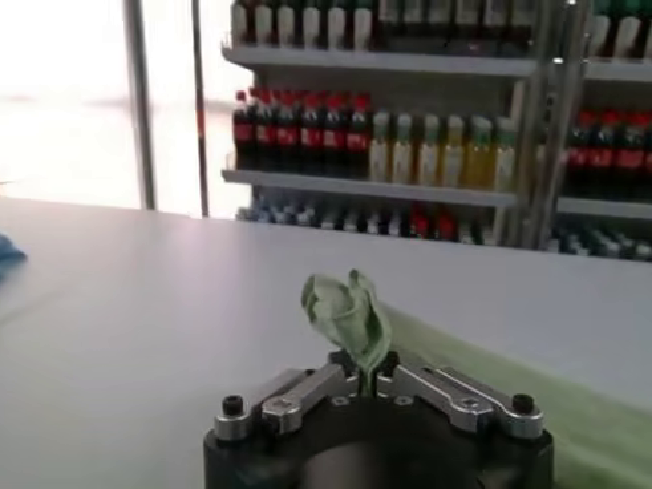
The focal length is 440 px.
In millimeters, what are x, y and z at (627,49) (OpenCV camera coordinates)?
(778, -501, 1109)

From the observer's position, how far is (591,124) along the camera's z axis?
3.822 ft

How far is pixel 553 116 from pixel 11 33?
2269 millimetres

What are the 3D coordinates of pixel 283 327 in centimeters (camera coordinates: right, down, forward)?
(-3.7, 7.2, 38.3)

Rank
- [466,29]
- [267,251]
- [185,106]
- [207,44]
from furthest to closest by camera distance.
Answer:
[185,106] > [207,44] > [466,29] > [267,251]

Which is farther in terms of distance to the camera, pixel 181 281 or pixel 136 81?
pixel 136 81

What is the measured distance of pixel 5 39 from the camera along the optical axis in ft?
6.593

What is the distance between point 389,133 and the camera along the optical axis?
50.43 inches

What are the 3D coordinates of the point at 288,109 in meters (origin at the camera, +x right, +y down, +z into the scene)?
(-0.108, -0.392, 1.288)

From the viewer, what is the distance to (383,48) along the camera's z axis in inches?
48.30

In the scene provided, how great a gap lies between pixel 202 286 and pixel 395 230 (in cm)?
95.6

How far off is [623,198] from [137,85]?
1898mm

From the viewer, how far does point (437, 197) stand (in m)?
1.255

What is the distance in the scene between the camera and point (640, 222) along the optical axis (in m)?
1.404

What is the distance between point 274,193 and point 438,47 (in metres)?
0.755

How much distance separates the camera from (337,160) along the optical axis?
4.304 ft

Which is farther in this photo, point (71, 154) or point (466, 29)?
point (71, 154)

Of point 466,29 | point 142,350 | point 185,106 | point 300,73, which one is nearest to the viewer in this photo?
point 142,350

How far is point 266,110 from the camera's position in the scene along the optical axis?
1.297 meters

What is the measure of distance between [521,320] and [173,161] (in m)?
1.952

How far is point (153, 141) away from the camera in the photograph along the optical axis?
2059 millimetres

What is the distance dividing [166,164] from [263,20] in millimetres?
1048

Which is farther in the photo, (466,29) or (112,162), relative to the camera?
(112,162)
